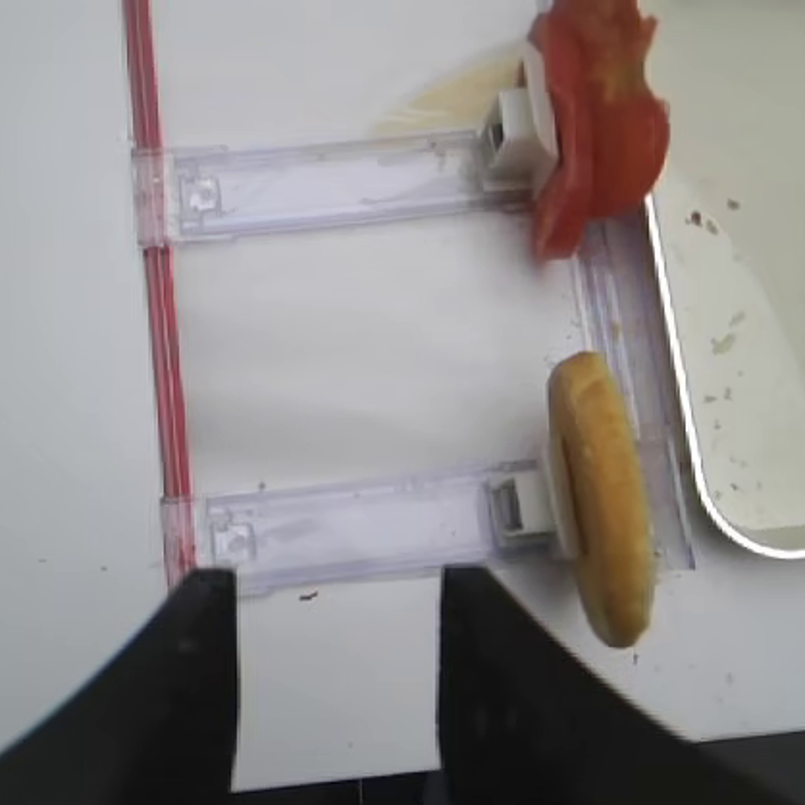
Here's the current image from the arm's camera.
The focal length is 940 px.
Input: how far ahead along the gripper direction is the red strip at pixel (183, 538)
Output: 20.8 cm
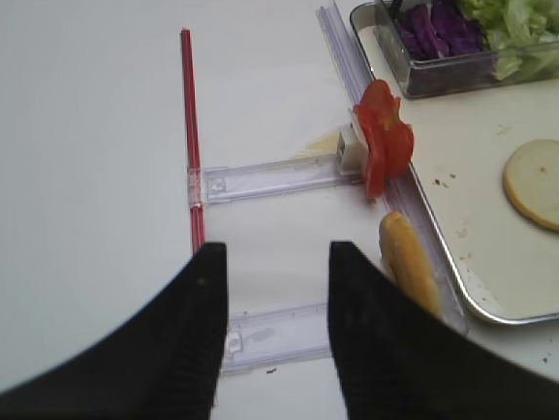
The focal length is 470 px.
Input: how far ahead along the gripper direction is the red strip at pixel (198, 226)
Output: 25.0 cm
